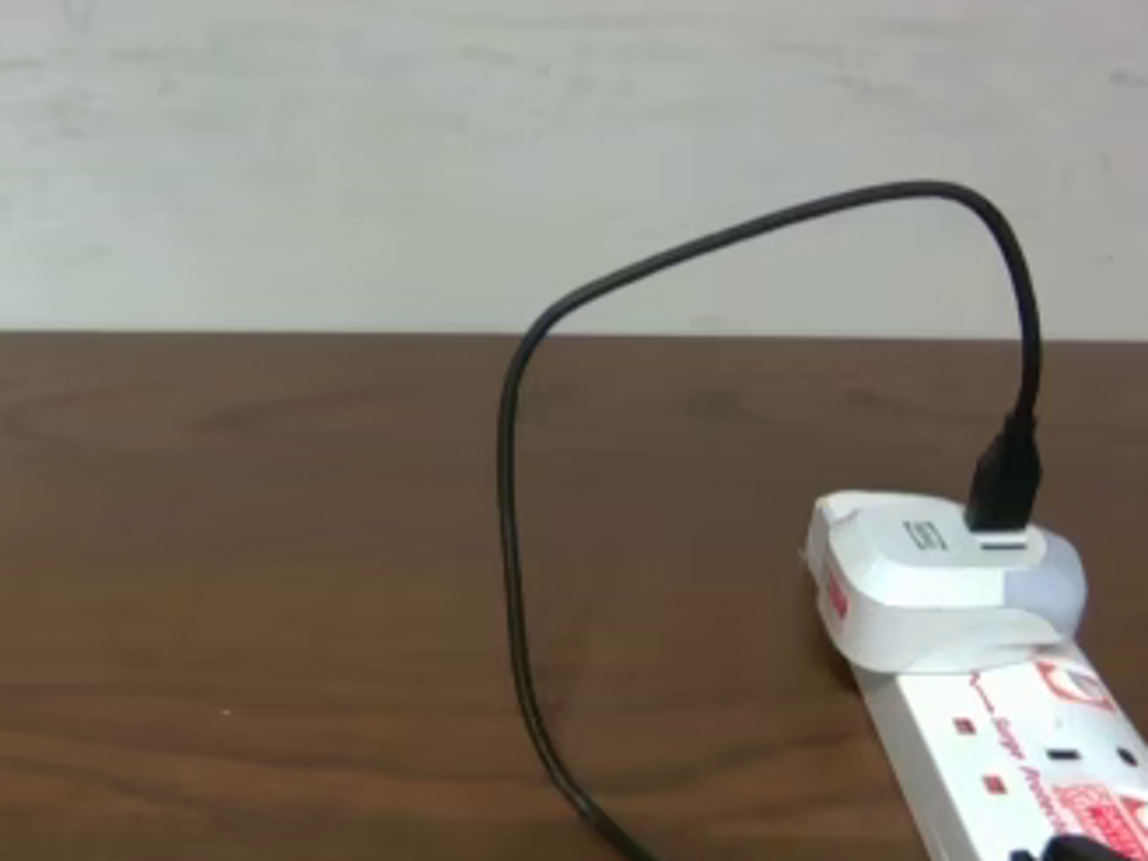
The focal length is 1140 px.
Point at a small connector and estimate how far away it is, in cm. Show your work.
Location: (1009, 474)
Opposite edges: (993, 528), (1022, 413)
Size in the image = √((1022 − 993)² + (528 − 413)²) = 119 px
Real size ≈ 3.5 cm
Depth = focal length × real size / size in the image = 1140 × 3.5 / 119 = 33.5 cm
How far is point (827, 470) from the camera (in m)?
0.47
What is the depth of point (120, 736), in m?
0.35
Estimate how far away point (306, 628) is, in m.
0.39
